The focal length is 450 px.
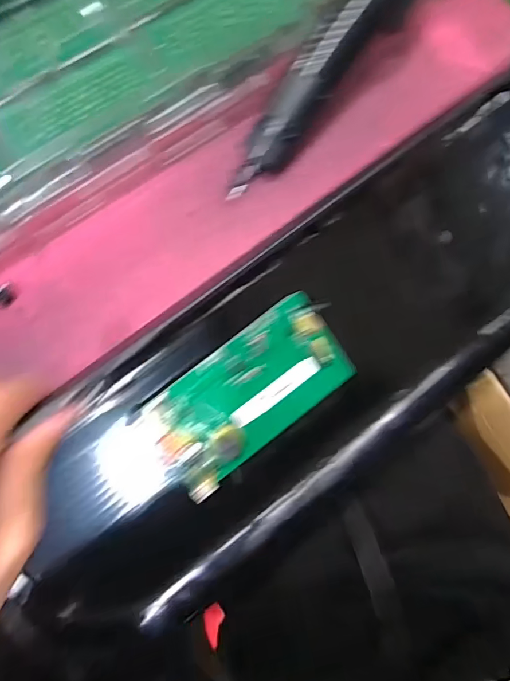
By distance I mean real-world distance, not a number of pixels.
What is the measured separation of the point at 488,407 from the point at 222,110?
1.425 ft

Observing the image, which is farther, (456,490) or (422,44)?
(456,490)

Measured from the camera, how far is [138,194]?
0.312 m

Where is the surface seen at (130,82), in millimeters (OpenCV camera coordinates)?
(-86, -180, 300)

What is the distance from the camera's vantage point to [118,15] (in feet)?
1.019

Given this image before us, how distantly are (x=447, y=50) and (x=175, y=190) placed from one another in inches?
9.26

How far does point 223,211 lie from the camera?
317 millimetres

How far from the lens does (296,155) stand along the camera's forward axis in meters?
0.302

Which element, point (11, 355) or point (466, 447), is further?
point (466, 447)

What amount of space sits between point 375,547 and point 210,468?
0.264 metres

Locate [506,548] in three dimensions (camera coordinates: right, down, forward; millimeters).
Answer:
(250, 204, 450)

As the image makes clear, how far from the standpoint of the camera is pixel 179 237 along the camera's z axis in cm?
31.9

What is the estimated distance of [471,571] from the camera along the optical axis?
43.2 cm

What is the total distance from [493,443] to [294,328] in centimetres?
40.5

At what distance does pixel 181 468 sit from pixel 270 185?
0.635 feet

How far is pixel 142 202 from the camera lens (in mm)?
314

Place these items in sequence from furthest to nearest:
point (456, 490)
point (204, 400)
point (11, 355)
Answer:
point (456, 490)
point (11, 355)
point (204, 400)

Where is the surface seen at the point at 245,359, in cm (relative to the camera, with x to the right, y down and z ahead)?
(-0.4, 0.9, 24.4)

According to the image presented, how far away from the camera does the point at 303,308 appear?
0.243 meters

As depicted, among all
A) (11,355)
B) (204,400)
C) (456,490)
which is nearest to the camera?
(204,400)

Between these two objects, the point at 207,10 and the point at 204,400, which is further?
the point at 207,10

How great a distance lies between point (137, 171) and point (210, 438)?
7.42 inches

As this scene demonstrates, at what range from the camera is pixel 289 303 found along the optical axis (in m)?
0.242
